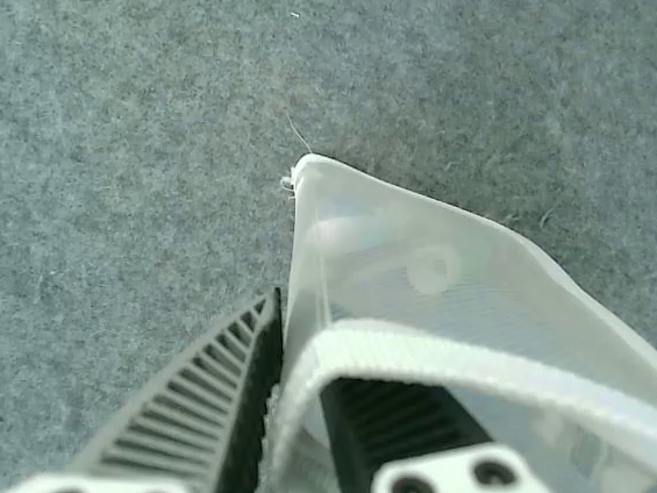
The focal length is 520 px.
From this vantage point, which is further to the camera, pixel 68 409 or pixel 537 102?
pixel 537 102

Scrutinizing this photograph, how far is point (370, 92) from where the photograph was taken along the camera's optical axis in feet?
0.955

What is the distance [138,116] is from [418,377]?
0.224 meters

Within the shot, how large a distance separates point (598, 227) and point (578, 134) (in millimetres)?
57

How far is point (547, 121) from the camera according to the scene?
31.1 centimetres

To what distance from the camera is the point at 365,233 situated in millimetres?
276

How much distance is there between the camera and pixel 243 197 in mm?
278

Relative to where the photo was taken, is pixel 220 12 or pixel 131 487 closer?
pixel 131 487

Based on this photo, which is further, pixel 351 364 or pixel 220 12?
pixel 220 12

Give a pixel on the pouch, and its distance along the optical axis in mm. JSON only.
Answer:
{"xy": [436, 279], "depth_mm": 279}

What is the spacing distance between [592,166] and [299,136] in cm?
17.9

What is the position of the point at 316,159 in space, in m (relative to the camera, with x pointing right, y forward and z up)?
(-0.006, 0.285, 0.047)

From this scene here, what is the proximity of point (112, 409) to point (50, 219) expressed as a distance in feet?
0.324

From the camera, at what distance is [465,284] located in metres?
0.281

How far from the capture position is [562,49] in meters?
0.314

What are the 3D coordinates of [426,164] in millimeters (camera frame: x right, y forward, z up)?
(55, 296, 46)

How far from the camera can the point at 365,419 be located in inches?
3.70

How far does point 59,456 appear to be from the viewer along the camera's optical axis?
0.260m
